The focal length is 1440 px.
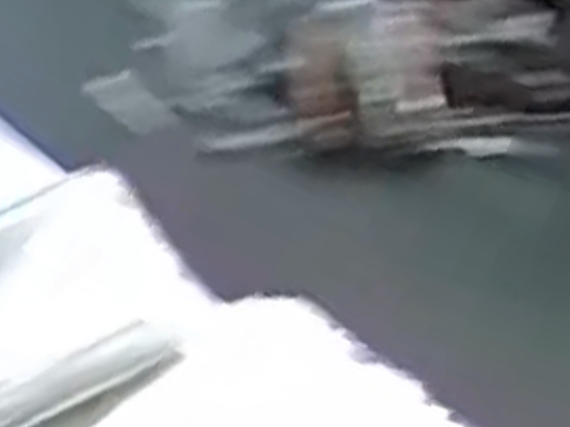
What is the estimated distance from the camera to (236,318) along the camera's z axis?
0.78 meters

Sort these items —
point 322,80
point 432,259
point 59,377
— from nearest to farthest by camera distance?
point 59,377
point 322,80
point 432,259

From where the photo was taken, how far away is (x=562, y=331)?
99.9cm

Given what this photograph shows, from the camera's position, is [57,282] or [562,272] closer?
[57,282]

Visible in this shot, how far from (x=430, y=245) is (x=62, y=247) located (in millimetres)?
277

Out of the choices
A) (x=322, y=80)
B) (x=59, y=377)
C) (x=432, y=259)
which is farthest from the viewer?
(x=432, y=259)

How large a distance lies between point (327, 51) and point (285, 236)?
0.14 meters

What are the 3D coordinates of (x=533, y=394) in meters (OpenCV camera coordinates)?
(0.177, 0.129, 1.030)

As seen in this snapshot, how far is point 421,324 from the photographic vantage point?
3.296 feet

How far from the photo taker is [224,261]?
984 millimetres

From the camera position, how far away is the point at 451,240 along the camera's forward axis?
3.116ft

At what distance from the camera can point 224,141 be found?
900 millimetres

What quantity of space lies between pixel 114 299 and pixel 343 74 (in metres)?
0.20

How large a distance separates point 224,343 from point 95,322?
0.07 m

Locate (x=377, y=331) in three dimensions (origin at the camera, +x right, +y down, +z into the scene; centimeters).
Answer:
(6.5, 8.3, 101.8)

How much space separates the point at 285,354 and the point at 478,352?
0.867 ft

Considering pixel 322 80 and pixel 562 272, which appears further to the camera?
pixel 562 272

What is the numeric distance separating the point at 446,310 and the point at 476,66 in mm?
191

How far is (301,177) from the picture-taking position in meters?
0.91

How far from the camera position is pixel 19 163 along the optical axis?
867 mm

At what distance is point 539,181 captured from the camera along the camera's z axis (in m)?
0.90

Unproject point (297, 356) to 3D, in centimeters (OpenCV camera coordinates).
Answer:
(0.7, 7.9, 79.4)
